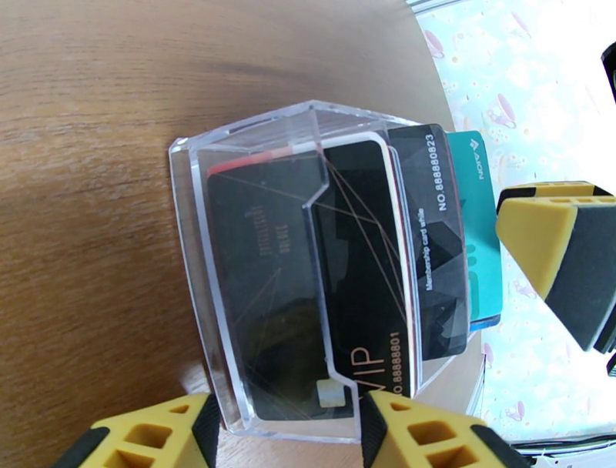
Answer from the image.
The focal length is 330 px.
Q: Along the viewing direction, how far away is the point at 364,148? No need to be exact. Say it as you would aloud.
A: eight centimetres
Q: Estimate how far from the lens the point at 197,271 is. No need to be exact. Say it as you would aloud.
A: ten centimetres
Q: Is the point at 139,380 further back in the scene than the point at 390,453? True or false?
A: true
